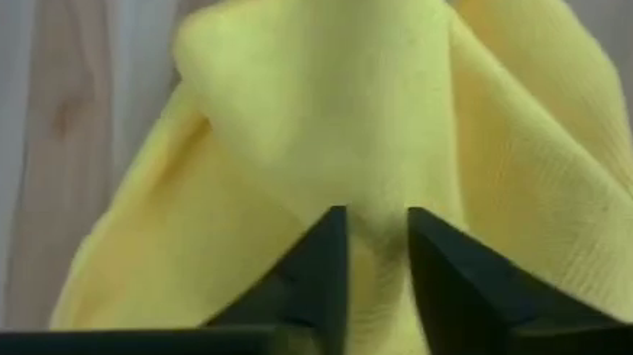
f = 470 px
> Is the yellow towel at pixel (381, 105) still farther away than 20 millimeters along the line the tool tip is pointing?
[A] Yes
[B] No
A
